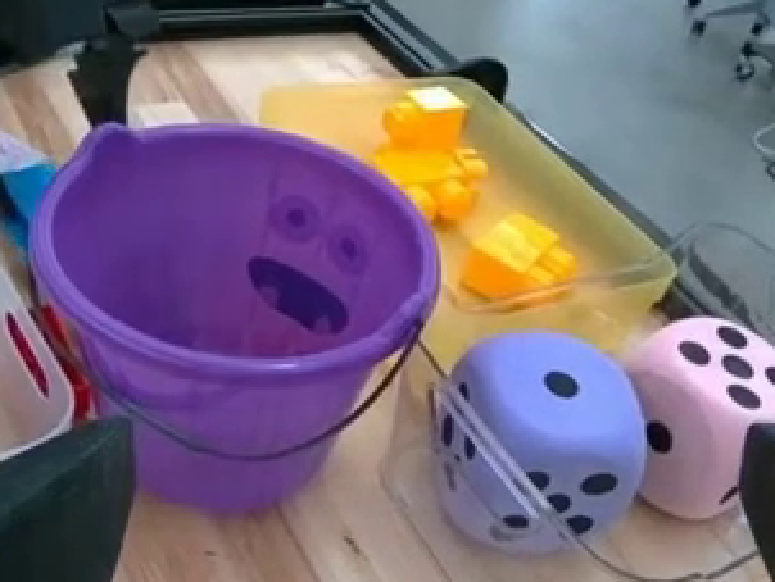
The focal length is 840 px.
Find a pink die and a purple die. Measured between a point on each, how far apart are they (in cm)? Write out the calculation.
Pink die: at (714, 380), depth: about 41.6 cm
Purple die: at (550, 396), depth: about 38.1 cm
Offset across the image: about 9.0 cm
Depth offset = 41.6 - 38.1 = 3.5 cm
Distance = sqrt(offset across the image^2 + depth offset^2) = sqrt(9.0^2 + 3.5^2) = 9.7 cm
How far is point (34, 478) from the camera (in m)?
0.085
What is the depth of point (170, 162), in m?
0.396
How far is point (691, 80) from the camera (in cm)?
329.8
